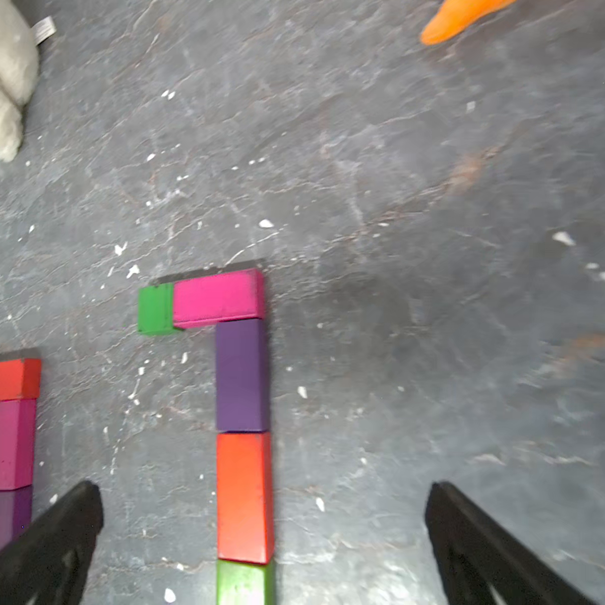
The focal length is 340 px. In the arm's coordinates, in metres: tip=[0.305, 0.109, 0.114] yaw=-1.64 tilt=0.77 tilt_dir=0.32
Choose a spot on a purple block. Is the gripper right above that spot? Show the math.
Purple block: pixel (241, 337)
Where the gripper would land: (335, 445)
Error right in the picture ≈ -0.050 m
Error up in the picture ≈ 0.057 m
Picture right, in the arm's axes = (cos(yaw), sin(yaw)) = (cos(-1.64), sin(-1.64)) = (-0.069, -0.998)
Picture up, in the arm's axes = (-sin(yaw), cos(yaw)) = (0.998, -0.069)
Move = error right × picture right + error up × picture up = -0.050 × (-0.069, -0.998) + 0.057 × (0.998, -0.069) = (0.060, 0.046) m
Goal = tip + move = (0.305, 0.109) + (0.060, 0.046) = (0.365, 0.155) m
Length of the move = √(0.060² + 0.046²) = 0.076 m
Lined up (within 0.02 m)? 0.076 ≥ 0.02, so no
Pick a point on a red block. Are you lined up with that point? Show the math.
Red block: pixel (6, 381)
Where the gripper would land: (335, 445)
Error right in the picture ≈ -0.253 m
Error up in the picture ≈ 0.034 m
Picture right, in the arm's axes = (cos(yaw), sin(yaw)) = (cos(-1.64), sin(-1.64)) = (-0.069, -0.998)
Picture up, in the arm's axes = (-sin(yaw), cos(yaw)) = (0.998, -0.069)
Move = error right × picture right + error up × picture up = -0.253 × (-0.069, -0.998) + 0.034 × (0.998, -0.069) = (0.051, 0.250) m
Goal = tip + move = (0.305, 0.109) + (0.051, 0.250) = (0.356, 0.359) m
Length of the move = √(0.051² + 0.250²) = 0.255 m
Lined up (within 0.02 m)? 0.255 ≥ 0.02, so no
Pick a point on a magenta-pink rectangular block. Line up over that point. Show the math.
Magenta-pink rectangular block: pixel (224, 297)
Where the gripper would land: (335, 445)
Error right in the picture ≈ -0.063 m
Error up in the picture ≈ 0.080 m
Picture right, in the arm's axes = (cos(yaw), sin(yaw)) = (cos(-1.64), sin(-1.64)) = (-0.069, -0.998)
Picture up, in the arm's axes = (-sin(yaw), cos(yaw)) = (0.998, -0.069)
Move = error right × picture right + error up × picture up = -0.063 × (-0.069, -0.998) + 0.080 × (0.998, -0.069) = (0.084, 0.057) m
Goal = tip + move = (0.305, 0.109) + (0.084, 0.057) = (0.389, 0.166) m
Length of the move = √(0.084² + 0.057²) = 0.102 m
Lined up to begin with (within 0.02 m)? 0.102 ≥ 0.02, so no
